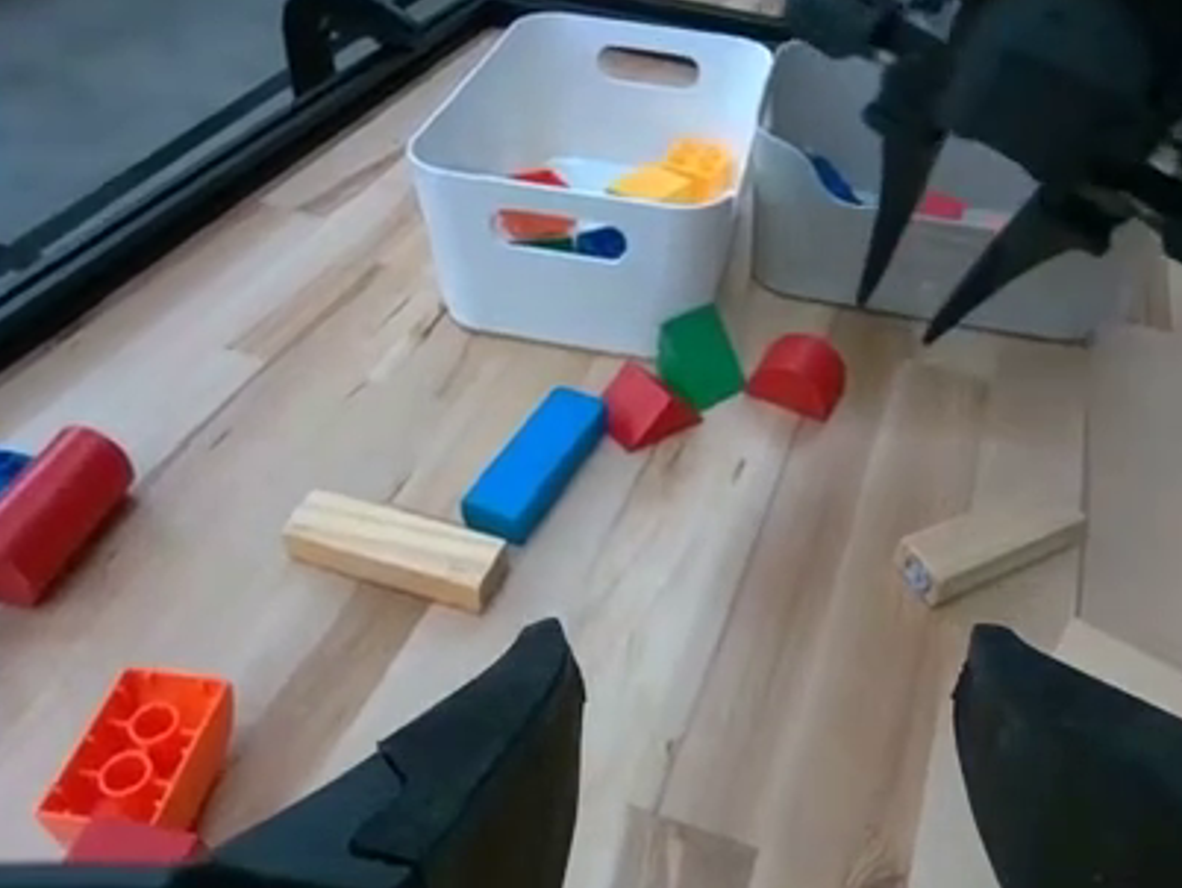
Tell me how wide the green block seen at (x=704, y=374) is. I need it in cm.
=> 3.5 centimetres
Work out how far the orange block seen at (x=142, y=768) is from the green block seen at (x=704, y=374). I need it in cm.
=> 25.8 centimetres
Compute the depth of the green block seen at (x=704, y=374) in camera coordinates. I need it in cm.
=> 41.7 centimetres
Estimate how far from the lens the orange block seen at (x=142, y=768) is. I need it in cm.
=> 26.5 centimetres
